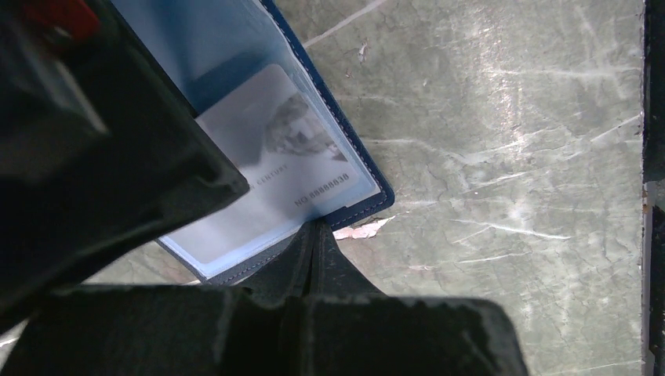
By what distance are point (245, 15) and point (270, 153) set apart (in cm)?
4.8

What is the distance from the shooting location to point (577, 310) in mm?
175

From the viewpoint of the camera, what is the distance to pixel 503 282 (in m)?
0.167

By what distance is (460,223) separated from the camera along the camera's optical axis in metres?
0.151

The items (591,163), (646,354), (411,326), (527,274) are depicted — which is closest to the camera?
(411,326)

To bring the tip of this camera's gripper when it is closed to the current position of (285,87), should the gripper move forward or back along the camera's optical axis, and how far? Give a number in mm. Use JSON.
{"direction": "back", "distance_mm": 32}

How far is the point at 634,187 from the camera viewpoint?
0.140m

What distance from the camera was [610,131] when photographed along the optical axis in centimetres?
12.9

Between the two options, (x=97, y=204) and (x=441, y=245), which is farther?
(x=441, y=245)

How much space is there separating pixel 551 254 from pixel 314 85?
0.134m

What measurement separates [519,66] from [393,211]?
7.3 cm

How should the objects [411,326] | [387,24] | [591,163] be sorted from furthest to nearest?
[591,163], [387,24], [411,326]

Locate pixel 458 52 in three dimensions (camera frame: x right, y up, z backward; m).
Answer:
(0.044, 0.048, -0.117)

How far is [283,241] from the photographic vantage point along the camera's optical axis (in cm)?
15.0

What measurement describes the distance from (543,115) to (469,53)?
1.52 inches

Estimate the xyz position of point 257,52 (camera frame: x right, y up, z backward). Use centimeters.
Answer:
(-2.5, 4.7, -11.4)

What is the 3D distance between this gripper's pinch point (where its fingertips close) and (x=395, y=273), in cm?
4.8

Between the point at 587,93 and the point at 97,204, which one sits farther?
the point at 587,93

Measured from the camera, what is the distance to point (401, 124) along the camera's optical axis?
13.0 centimetres

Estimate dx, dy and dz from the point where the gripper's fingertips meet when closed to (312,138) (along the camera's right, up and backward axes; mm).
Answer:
(-1, 37, 23)

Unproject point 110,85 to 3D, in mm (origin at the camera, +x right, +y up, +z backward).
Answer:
(-29, 14, -44)

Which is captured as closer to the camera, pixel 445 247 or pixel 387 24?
pixel 387 24

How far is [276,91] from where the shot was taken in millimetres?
117

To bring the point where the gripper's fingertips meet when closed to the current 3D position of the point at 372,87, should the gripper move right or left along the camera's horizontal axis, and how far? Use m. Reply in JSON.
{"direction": "right", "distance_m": 0.021}

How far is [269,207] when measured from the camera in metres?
0.141

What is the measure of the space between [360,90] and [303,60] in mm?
23

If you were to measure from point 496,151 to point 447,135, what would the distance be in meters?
0.021
